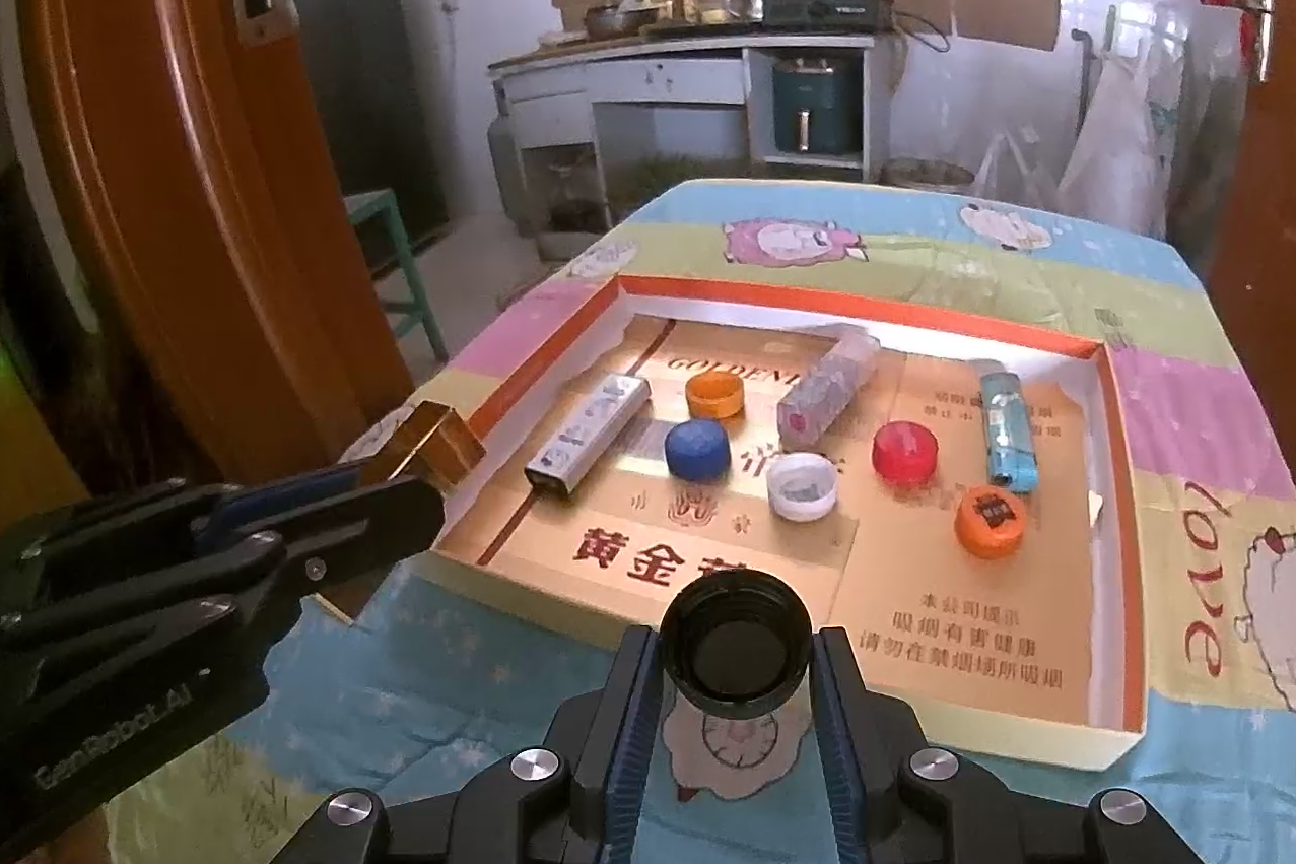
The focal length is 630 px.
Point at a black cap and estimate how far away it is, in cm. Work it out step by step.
Location: (732, 641)
Edge pixels: (684, 588), (790, 694)
Apparent size = √((790 - 684)² + (694 - 588)²) = 150 px
Actual size ≈ 3.0 cm
Distance = focal length × actual size / apparent size = 630 × 3.0 / 150 = 12.6 cm
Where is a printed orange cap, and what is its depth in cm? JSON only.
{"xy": [992, 522], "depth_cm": 23.4}
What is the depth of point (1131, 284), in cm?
41.9
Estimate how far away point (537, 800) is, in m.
0.072
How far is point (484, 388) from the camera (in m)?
0.354
